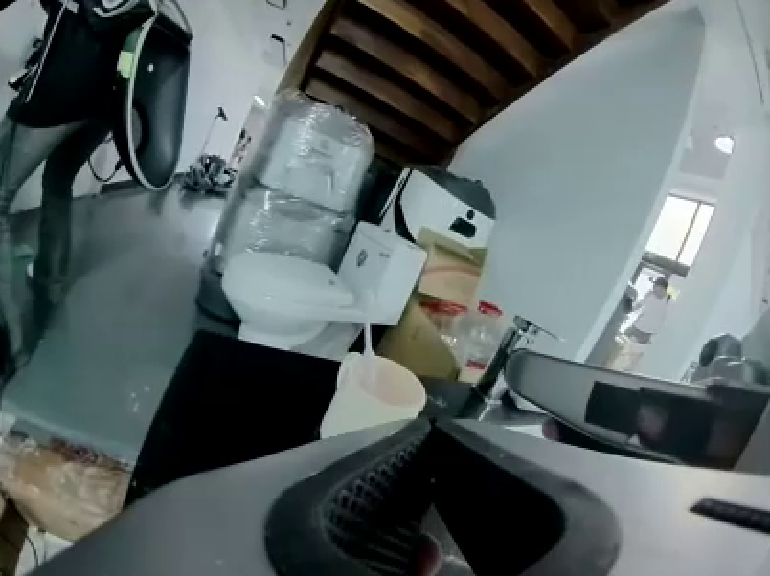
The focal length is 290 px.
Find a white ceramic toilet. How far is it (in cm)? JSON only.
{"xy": [286, 299], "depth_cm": 88.2}
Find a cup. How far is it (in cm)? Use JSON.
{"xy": [376, 379], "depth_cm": 29.3}
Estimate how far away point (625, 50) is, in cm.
118.8
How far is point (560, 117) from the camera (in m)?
1.482
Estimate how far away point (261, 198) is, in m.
1.122
